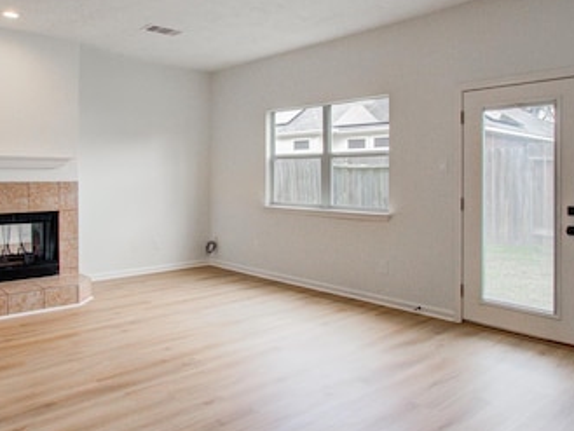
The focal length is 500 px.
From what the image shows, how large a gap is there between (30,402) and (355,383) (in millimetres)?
1924

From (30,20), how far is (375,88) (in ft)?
11.3

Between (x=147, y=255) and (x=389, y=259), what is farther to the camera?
(x=147, y=255)

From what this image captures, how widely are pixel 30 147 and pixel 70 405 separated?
305 cm

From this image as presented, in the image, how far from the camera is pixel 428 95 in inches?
184

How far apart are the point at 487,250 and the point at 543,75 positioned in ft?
4.79

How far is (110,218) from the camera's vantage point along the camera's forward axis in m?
6.07

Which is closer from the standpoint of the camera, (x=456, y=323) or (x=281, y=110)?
(x=456, y=323)

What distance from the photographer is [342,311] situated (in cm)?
489

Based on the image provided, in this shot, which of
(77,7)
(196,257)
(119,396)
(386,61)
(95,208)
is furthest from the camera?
(196,257)

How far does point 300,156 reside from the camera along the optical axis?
6088 mm

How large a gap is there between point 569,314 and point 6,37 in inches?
218

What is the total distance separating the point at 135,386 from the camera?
3093 mm

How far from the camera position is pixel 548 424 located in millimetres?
2797

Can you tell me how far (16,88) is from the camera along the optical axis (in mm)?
4758

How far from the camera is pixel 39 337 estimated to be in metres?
3.93

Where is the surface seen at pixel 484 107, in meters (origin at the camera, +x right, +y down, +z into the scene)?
(1.64, -0.92, 4.29)

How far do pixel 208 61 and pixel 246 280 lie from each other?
9.37 ft

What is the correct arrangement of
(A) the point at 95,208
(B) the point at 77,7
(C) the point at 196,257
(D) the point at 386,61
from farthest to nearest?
(C) the point at 196,257 → (A) the point at 95,208 → (D) the point at 386,61 → (B) the point at 77,7

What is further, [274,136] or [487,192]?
[274,136]

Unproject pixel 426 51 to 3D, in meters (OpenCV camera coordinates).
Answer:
(1.28, -1.52, 4.63)

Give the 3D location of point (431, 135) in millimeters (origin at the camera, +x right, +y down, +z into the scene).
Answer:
(1318, -752, 4680)

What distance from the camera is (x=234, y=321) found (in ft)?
14.6
